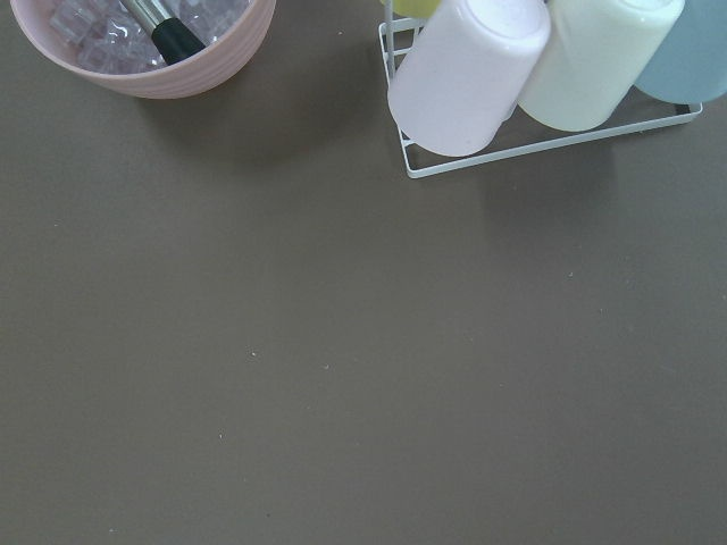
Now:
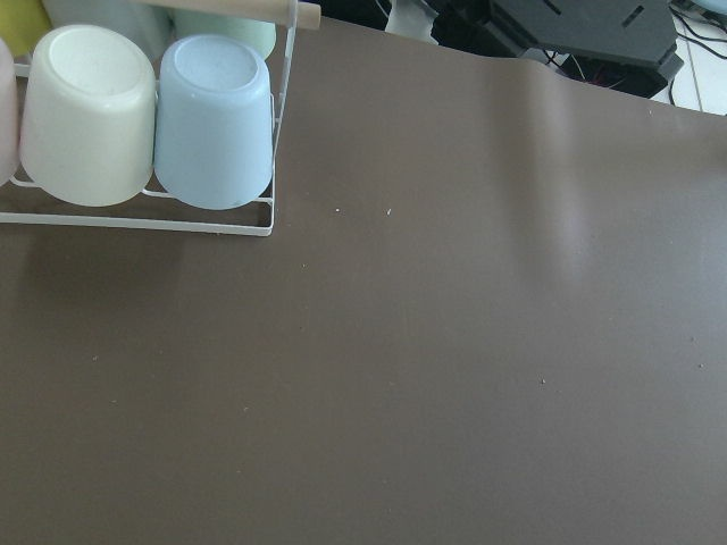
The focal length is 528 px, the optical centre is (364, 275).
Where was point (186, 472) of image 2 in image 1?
[687, 363]
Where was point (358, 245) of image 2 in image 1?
out of view
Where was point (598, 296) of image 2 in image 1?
out of view
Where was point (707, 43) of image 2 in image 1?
out of view
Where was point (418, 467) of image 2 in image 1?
out of view
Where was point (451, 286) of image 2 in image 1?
out of view
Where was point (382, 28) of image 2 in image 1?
out of view
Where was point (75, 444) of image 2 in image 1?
[580, 352]
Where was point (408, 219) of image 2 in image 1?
out of view
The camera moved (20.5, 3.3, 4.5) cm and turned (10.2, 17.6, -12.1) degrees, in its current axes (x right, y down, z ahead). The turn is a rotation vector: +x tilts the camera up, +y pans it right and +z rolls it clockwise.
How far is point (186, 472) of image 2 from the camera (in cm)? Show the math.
In image 1: (687, 363)
Lens distortion: small
With the camera's turn undone = (687, 363) rotated by (-10.2, -17.6, 12.1) degrees = (474, 493)
Parallax in x = 474 - 186 = 288 px
Pixels from centre = 474 - 364 = 110 px
Depth = (focal length * move right - pixels from centre * move ahead) / parallax = (528 * 20.5 - 110 * 4.5) / 288 = (10824 - 495) / 288 = 10329 / 288 = 35.9 cm
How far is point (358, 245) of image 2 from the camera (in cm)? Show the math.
In image 1: out of view, so can't triangulate
Estimated depth: about 44.9 cm
